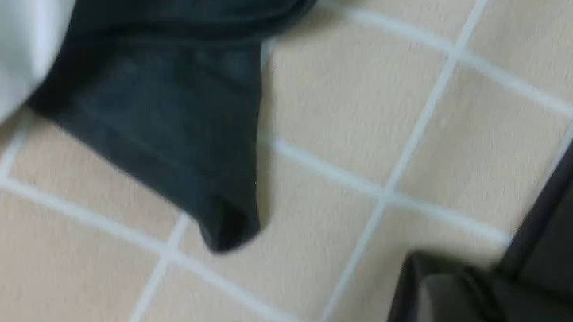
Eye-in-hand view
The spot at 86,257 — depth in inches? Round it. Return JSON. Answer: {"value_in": 7}
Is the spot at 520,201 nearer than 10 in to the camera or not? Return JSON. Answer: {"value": true}
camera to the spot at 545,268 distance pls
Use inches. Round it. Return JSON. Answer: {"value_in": 8}
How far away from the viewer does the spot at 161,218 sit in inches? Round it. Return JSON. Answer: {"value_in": 7}
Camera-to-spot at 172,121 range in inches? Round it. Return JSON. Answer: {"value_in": 7}
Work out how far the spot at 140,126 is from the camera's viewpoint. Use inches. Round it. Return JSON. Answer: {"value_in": 7}
